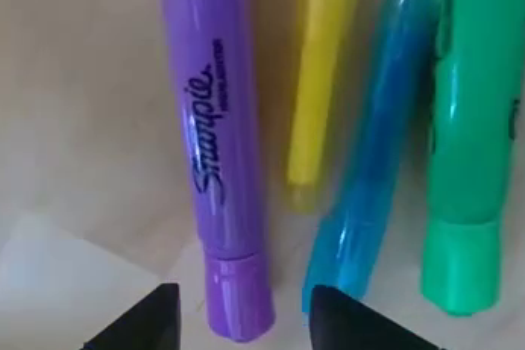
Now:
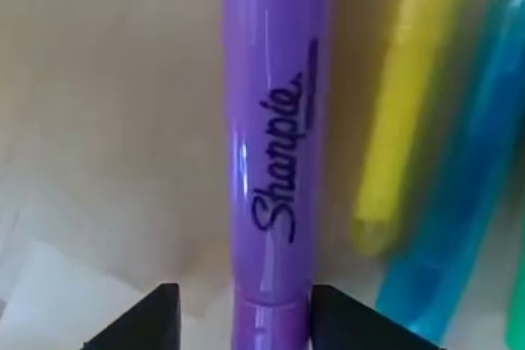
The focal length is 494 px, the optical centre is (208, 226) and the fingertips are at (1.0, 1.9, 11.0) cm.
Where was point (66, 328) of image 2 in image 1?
[49, 288]
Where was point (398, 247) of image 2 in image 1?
[322, 205]
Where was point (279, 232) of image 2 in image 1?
[213, 196]
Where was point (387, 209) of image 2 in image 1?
[312, 175]
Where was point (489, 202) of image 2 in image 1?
[394, 164]
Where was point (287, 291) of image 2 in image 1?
[244, 247]
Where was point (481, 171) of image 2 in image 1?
[385, 141]
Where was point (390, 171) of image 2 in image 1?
[313, 142]
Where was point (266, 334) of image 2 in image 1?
[231, 284]
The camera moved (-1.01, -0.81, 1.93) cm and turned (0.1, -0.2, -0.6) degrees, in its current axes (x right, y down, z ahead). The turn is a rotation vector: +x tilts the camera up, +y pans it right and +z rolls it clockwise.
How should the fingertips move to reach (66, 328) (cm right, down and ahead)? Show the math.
Same point in image 1: (49, 288)
Lens distortion: small
Without the rotation = (49, 288) rotated by (-0.1, 0.2, 0.6) degrees = (50, 287)
Parallax in y = 287 - 328 = -41 px
Pixels from centre = 287 - 226 = 61 px
Depth = (focal length * move down - pixels from centre * move ahead) / parallax = (494 * (-0.81) - 61 * 1.93) / (-41) = (-400.14 - 117.73) / (-41) = -517.87 / (-41) = 12.6 cm
Right of the camera = (x - centre x) * depth / focal length = (66 - 208) * 12.6 / 494 = -3.6 cm
Down from the camera = (y - centre y) * depth / focal length = (328 - 226) * 12.6 / 494 = 2.6 cm
From the fingertips = (right, down, depth) - fingertips = (-3.6, 2.6, 12.6) - (1.0, 1.9, 11.0) = (-4.6, 0.7, 1.6) cm
Is that point where the fingertips would close? maybe
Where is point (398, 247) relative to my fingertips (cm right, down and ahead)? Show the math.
Same point in image 1: (322, 205)
Lens distortion: small
Without the rotation = (322, 205) rotated by (-0.1, 0.2, 0.6) degrees = (324, 207)
Parallax in x = 324 - 398 = -74 px
Pixels from centre = 324 - 208 = 116 px
Depth = (focal length * move right - pixels from centre * move ahead) / parallax = (494 * (-1.01) - 116 * 1.93) / (-74) = (-498.94 - 223.88) / (-74) = -722.82 / (-74) = 9.8 cm
Right of the camera = (x - centre x) * depth / focal length = (398 - 208) * 9.8 / 494 = 3.8 cm
Down from the camera = (y - centre y) * depth / focal length = (247 - 226) * 9.8 / 494 = 0.4 cm
From the fingertips = (right, down, depth) - fingertips = (3.8, 0.4, 9.8) - (1.0, 1.9, 11.0) = (2.8, -1.5, -1.2) cm
Is that point where the fingertips would close? maybe
